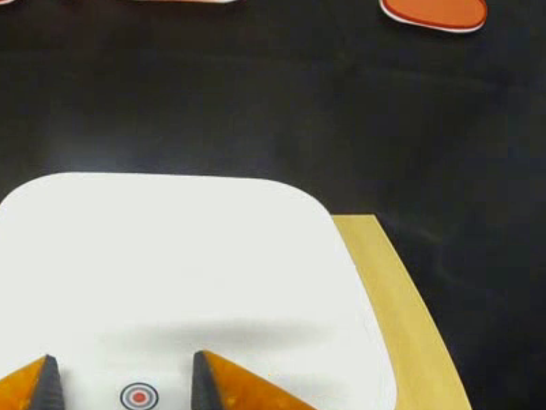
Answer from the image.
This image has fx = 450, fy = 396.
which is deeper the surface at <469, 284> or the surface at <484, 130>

surface at <469, 284>

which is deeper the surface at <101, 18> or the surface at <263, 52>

surface at <263, 52>

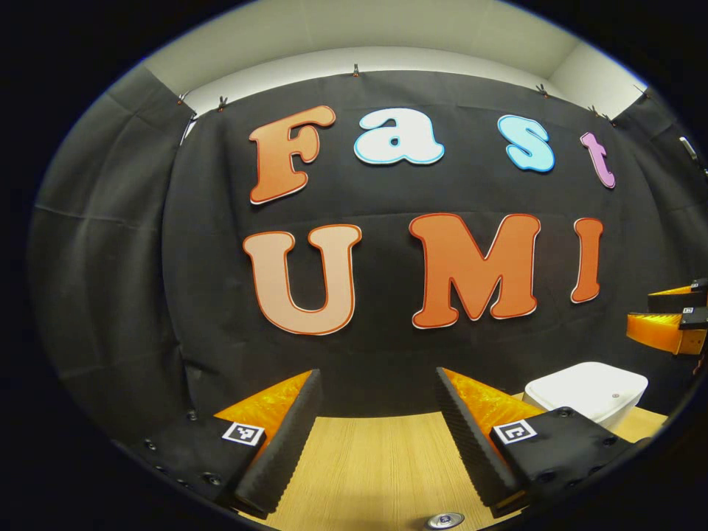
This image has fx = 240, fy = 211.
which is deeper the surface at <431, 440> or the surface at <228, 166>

surface at <228, 166>

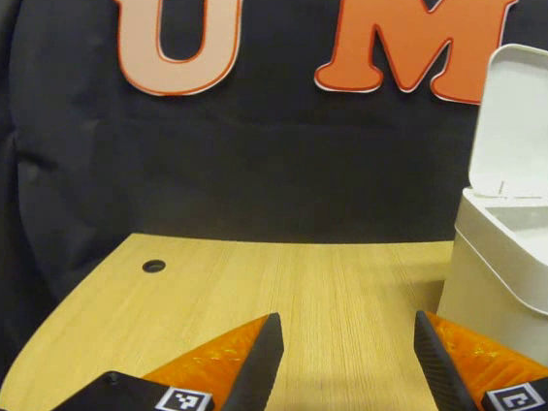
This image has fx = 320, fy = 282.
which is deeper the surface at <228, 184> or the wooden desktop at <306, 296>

surface at <228, 184>

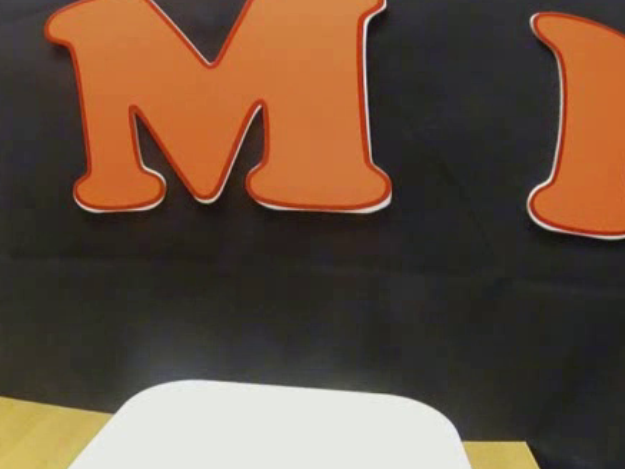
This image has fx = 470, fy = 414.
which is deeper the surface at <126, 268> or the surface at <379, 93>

surface at <126, 268>

